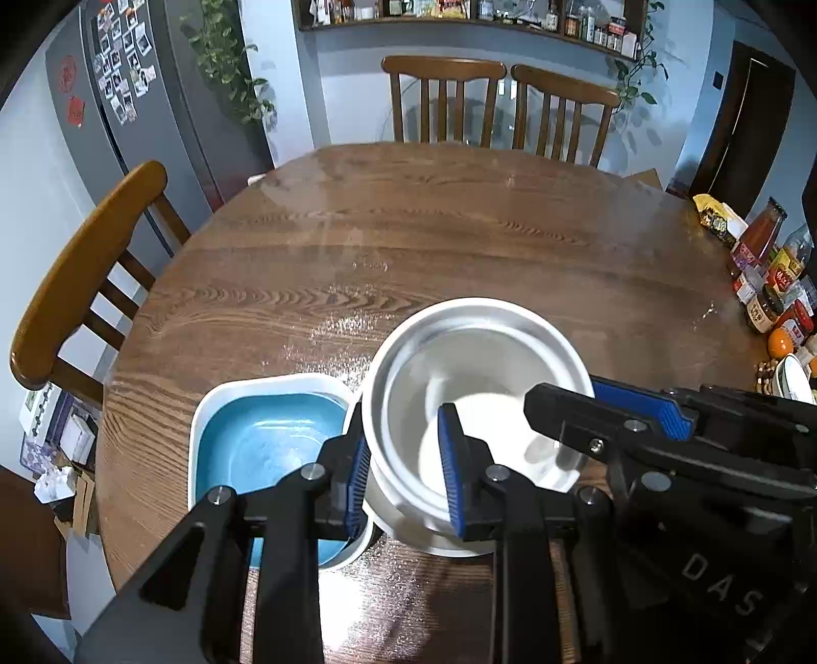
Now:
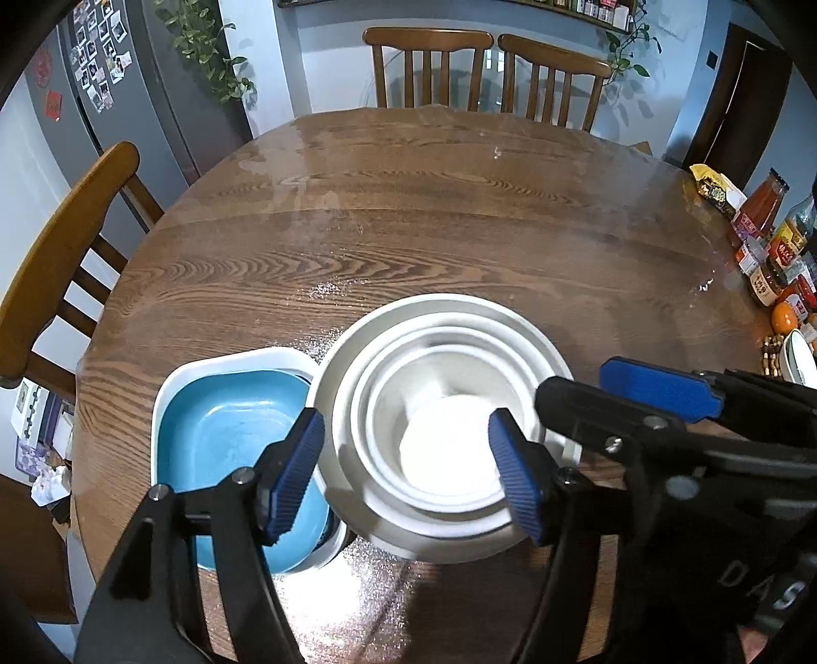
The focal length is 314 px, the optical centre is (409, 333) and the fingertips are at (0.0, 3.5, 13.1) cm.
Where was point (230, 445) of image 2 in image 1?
[267, 457]
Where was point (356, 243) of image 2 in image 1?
[380, 280]
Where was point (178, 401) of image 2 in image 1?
[219, 417]
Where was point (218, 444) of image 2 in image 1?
[256, 456]
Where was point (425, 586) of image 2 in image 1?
[441, 582]
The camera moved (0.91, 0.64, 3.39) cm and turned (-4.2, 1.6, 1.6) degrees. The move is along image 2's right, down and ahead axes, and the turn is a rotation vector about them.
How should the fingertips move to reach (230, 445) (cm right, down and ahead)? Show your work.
In image 1: (267, 457)
Lens distortion: too large to triangulate
Estimated depth ≈ 17.5 cm
Right of the camera ≈ -12.0 cm
Down from the camera ≈ 7.4 cm
From the fingertips = (right, down, depth) − fingertips = (-12.0, 7.4, 17.5) − (0.0, 3.5, 13.1) = (-12.0, 3.9, 4.4) cm
Between the fingers? no
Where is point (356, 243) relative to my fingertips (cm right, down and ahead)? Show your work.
In image 1: (380, 280)
Lens distortion: too large to triangulate
Estimated depth ≈ 28.3 cm
Right of the camera ≈ -5.0 cm
Down from the camera ≈ -8.5 cm
From the fingertips = (right, down, depth) − fingertips = (-5.0, -8.5, 28.3) − (0.0, 3.5, 13.1) = (-5.0, -12.0, 15.2) cm
Between the fingers? no
